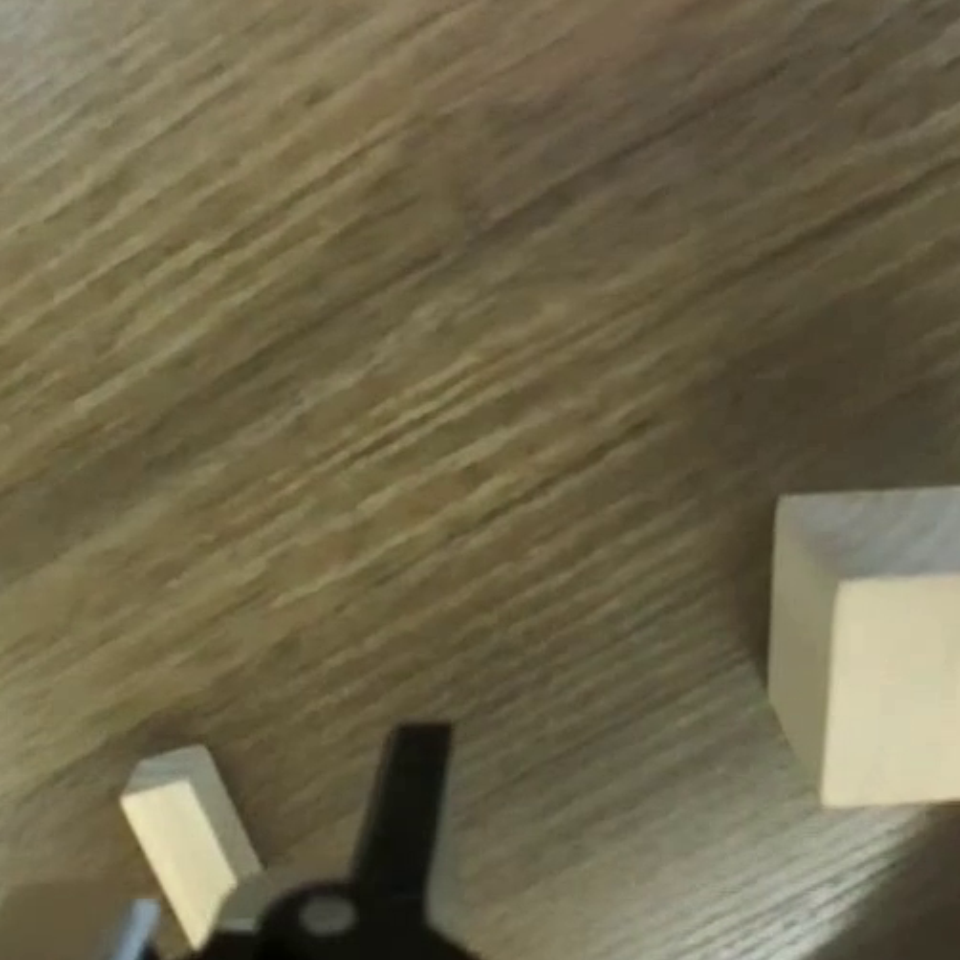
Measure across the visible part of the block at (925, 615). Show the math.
True size ≈ 4.1 cm
Endpoints: (925, 486), (925, 804)
Apparent size = 804 - 486 = 318 px
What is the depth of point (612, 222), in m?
0.168
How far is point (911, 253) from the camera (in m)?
0.172
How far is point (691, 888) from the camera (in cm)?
20.9
